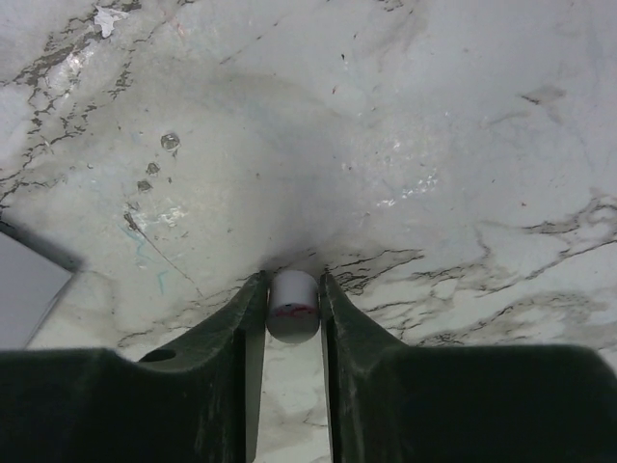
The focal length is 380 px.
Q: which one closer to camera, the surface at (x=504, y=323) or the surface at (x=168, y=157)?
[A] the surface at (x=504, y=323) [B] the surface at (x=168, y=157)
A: B
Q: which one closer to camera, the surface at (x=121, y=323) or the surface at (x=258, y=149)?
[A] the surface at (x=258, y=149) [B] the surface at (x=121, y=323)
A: A
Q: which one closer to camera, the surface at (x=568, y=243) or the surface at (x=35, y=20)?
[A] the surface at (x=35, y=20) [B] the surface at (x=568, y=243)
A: A
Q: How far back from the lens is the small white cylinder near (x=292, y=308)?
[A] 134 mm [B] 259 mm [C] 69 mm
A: A
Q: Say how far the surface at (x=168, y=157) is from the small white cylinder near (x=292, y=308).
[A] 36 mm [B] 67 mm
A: B
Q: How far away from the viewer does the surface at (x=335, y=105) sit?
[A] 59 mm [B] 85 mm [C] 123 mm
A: C
